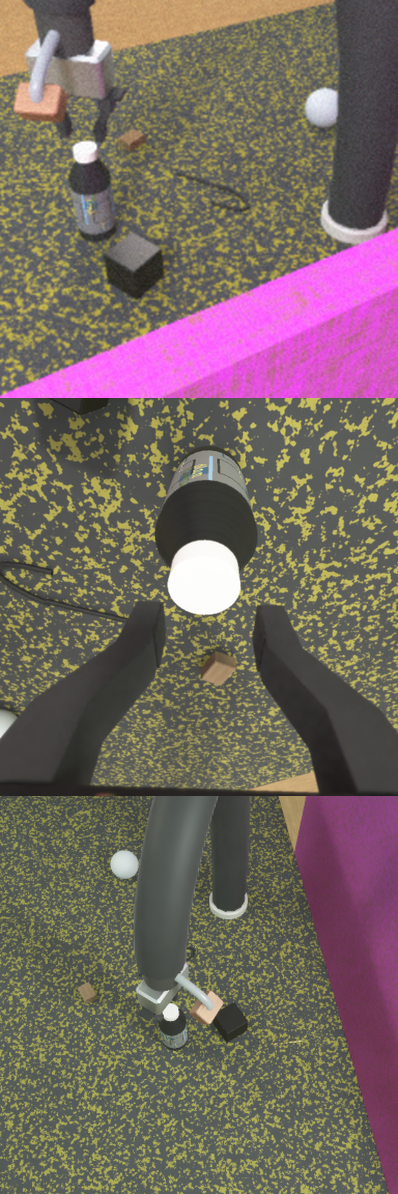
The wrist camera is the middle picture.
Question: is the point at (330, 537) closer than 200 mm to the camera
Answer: no

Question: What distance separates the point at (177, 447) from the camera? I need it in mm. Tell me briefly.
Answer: Somewhere near 214 mm.

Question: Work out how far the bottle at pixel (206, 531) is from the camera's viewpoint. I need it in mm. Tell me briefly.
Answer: Its depth is about 128 mm.

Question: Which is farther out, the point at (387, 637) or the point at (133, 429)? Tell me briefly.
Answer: The point at (387, 637).

